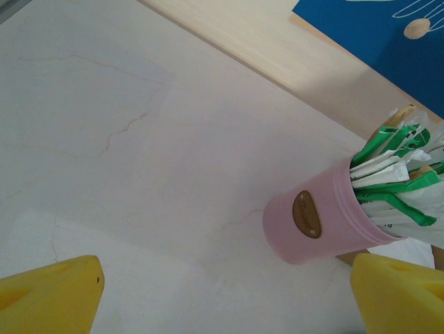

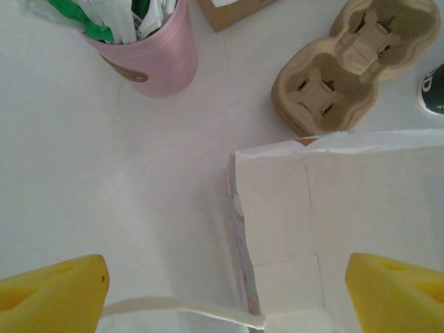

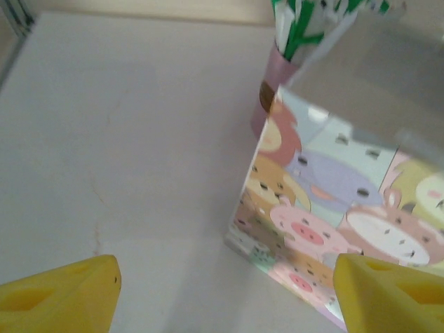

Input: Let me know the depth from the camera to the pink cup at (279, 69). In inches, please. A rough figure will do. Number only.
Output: 13
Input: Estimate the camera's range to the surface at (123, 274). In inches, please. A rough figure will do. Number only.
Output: 13
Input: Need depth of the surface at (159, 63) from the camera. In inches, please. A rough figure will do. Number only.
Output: 21
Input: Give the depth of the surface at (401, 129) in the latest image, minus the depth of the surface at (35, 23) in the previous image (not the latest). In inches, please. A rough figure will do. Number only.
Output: -10
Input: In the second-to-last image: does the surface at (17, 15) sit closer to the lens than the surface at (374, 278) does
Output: Nope
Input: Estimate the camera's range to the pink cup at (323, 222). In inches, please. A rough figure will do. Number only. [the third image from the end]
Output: 12
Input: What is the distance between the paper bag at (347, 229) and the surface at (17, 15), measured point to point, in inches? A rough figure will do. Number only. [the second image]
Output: 22
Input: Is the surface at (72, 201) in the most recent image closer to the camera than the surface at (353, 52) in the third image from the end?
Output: Yep
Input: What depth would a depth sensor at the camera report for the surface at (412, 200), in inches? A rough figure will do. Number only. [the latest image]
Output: 5
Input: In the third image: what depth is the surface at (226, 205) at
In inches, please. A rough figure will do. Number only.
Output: 15
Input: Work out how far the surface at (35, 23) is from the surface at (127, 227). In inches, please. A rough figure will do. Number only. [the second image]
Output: 12
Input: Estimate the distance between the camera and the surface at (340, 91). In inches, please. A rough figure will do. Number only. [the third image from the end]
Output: 22
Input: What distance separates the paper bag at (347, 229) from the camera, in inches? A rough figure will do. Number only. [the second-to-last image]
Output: 15
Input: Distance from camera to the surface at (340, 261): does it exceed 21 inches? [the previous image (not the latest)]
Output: Nope
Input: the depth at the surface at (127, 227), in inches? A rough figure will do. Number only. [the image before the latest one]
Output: 15
